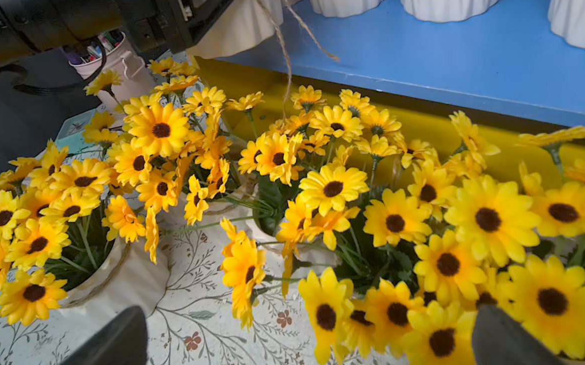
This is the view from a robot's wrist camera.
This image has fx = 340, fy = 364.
the surface at column 219, row 110 depth from viewpoint	0.28 meters.
the surface at column 58, row 187 depth from viewpoint	0.27 meters.
direct distance the surface at column 219, row 110–the surface at column 232, row 36	0.06 meters.
